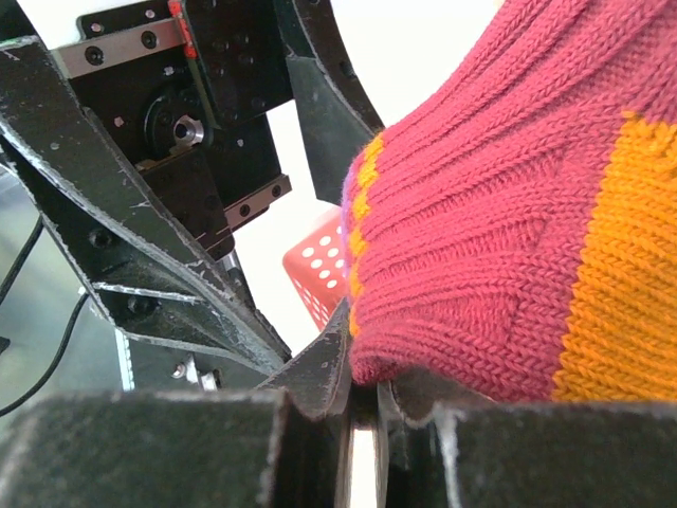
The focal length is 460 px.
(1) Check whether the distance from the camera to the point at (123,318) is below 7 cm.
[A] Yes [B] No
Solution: B
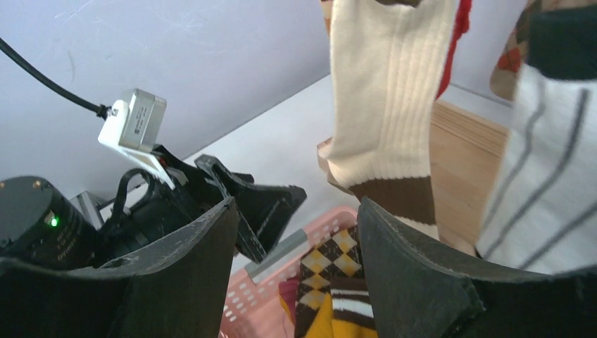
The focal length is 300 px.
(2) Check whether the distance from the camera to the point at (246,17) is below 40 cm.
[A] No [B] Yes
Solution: A
